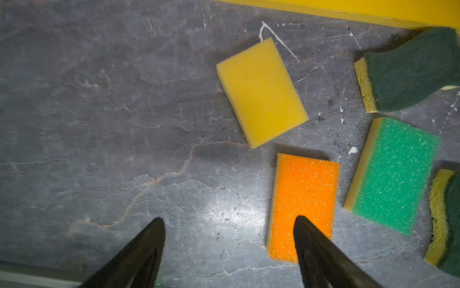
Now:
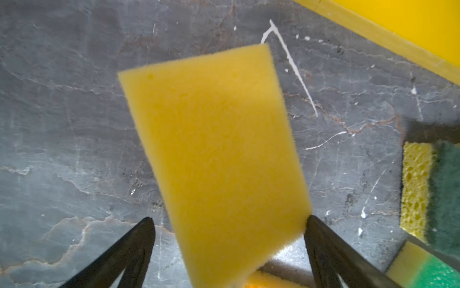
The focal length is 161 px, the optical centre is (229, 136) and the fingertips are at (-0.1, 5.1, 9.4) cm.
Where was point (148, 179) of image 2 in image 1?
[218, 117]
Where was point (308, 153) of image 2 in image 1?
[299, 83]
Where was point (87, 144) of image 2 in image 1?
[185, 106]
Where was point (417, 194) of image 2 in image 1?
[366, 87]
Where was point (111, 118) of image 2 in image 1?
[194, 90]
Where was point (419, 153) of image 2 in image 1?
[360, 65]
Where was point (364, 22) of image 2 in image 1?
[310, 8]
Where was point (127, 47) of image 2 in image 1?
[195, 54]
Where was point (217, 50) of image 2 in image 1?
[238, 43]
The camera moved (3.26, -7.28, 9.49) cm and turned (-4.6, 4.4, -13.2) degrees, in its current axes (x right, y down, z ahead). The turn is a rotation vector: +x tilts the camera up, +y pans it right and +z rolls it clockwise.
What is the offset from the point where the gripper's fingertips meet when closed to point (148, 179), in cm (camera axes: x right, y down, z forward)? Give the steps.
Match in image 1: (218, 117)
Lens distortion: small
Corrected for the turn = (218, 117) rotated by (4.6, -4.4, 13.2) degrees = (212, 100)
Shift in y = 100 - 179 = -79 px
Pixels from centre = 100 - 136 = -36 px
Depth = (focal length · move down - pixels from centre · move ahead) / shift = (161 · (-7.28) - (-36) · 9.49) / (-79) = (-1172.08 - (-341.64)) / (-79) = -830.44 / (-79) = 10.5 cm
Right of the camera ≈ -5.3 cm
Down from the camera ≈ 2.6 cm
Offset = (right, down, depth) - fingertips = (-5.3, 2.6, 10.5) - (-0.1, 5.1, 9.4) = (-5.2, -2.5, 1.1) cm
Is that point where the fingertips would close? no
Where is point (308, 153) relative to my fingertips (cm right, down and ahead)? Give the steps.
Match in image 1: (299, 83)
Lens distortion: small, but non-square pixels can throw off triangulation
Depth ≈ 11.7 cm
Right of the camera = (x - centre x) · depth / focal length = (308 - 229) · 11.7 / 161 = 5.7 cm
Down from the camera = (y - centre y) · depth / focal length = (153 - 136) · 11.7 / 161 = 1.2 cm
Offset = (right, down, depth) - fingertips = (5.7, 1.2, 11.7) - (-0.1, 5.1, 9.4) = (5.8, -3.9, 2.3) cm
Is that point where the fingertips would close? no
